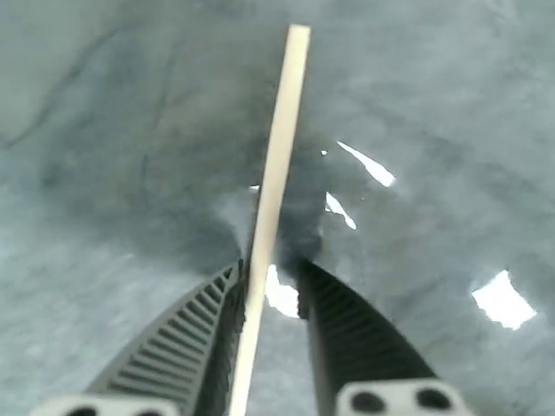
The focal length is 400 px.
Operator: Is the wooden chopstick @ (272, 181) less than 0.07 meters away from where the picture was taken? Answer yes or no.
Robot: no
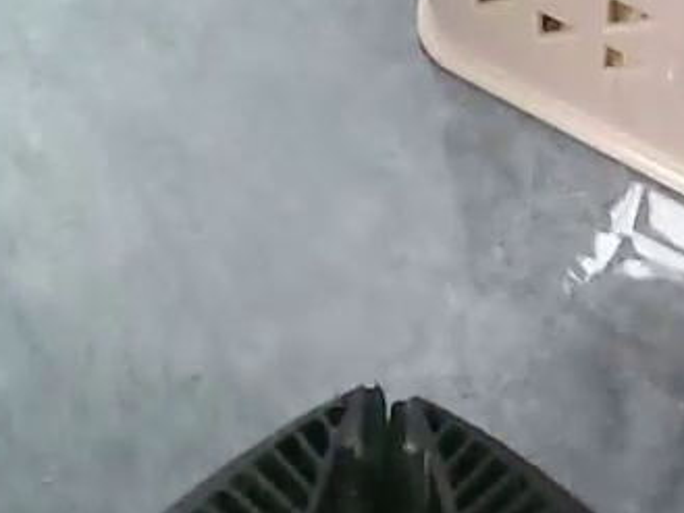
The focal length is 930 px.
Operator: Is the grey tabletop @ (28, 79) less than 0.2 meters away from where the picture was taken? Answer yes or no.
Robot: no
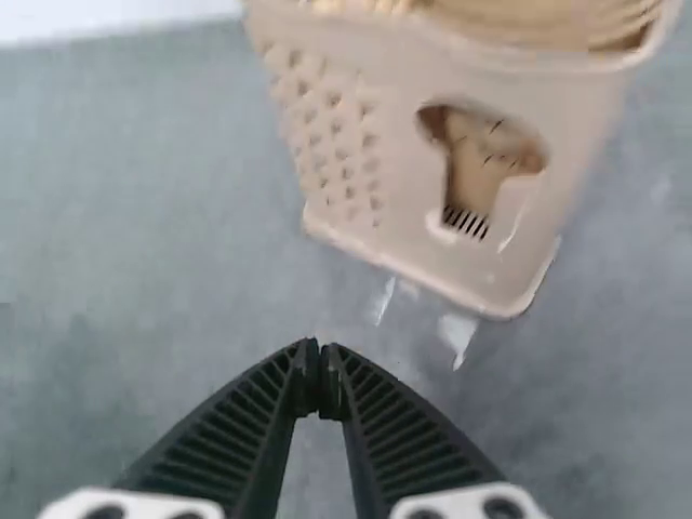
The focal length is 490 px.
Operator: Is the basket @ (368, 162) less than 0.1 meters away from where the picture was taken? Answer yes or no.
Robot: no
